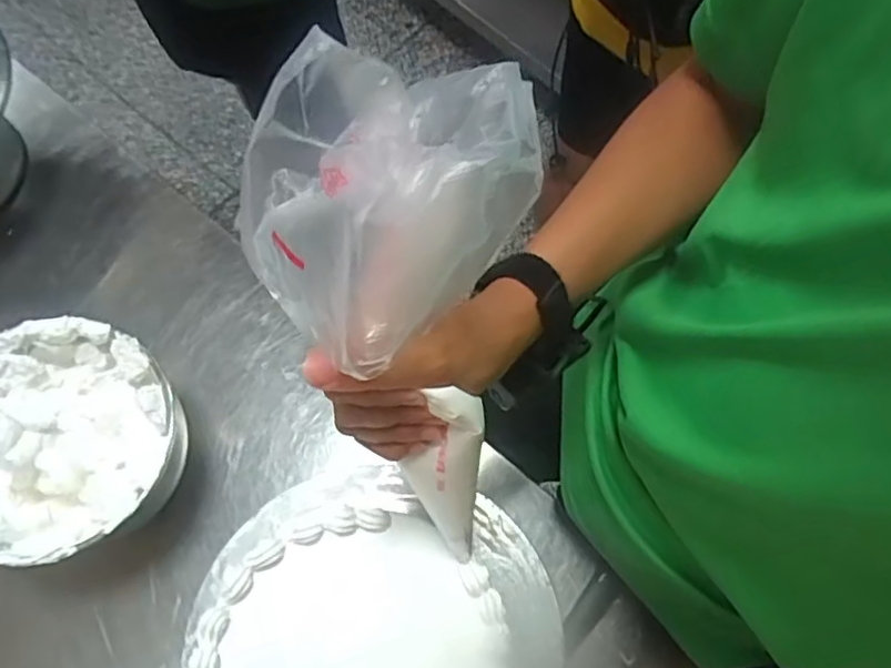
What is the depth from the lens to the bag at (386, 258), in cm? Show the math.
Edge pixels: (517, 65), (429, 515)
True size parallel to the image plane ≈ 21.6 cm
Apparent size = √((517 − 429)² + (515 − 65)²) = 459 px
Focal length ≈ 670 px
Distance from the camera = focal length × true size / apparent size = 670 × 21.6 / 459 = 31.5 cm
